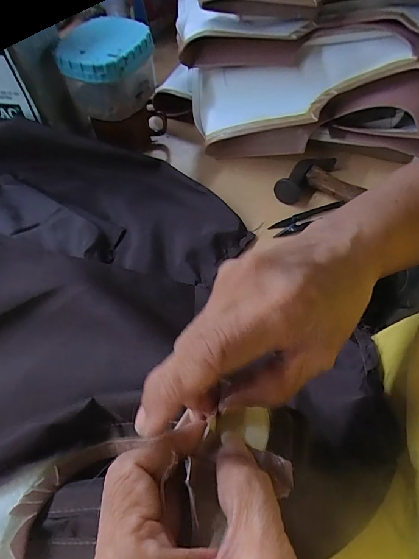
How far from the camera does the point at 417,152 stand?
41.5 cm

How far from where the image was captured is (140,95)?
17.24 inches

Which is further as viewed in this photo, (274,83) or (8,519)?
(274,83)

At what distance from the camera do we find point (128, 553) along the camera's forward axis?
94mm

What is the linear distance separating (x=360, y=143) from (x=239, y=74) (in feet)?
0.586

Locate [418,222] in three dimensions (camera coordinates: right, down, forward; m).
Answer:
(0.125, -0.034, 0.206)

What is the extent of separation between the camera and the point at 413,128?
46.4cm

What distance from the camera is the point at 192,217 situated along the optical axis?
414mm

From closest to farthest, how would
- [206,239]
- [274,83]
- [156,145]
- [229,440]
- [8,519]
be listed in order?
1. [229,440]
2. [8,519]
3. [206,239]
4. [274,83]
5. [156,145]

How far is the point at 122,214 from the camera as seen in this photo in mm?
417

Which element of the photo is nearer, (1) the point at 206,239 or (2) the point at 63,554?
(2) the point at 63,554

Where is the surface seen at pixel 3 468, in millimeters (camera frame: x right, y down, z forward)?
(-134, 123, 224)

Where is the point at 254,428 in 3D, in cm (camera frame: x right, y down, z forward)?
(2.0, 6.7, 15.4)

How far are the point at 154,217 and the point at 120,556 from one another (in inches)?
14.07

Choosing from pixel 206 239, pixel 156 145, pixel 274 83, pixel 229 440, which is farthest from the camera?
pixel 156 145

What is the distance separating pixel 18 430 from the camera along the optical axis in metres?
0.233

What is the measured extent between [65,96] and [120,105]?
0.072 meters

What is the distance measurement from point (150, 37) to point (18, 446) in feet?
1.442

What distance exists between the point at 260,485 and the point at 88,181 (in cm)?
43.2

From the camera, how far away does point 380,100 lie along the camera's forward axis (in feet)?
1.366

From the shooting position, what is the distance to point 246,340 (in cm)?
11.9

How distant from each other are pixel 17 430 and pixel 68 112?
38.5 cm

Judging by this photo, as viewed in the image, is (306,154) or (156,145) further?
(156,145)
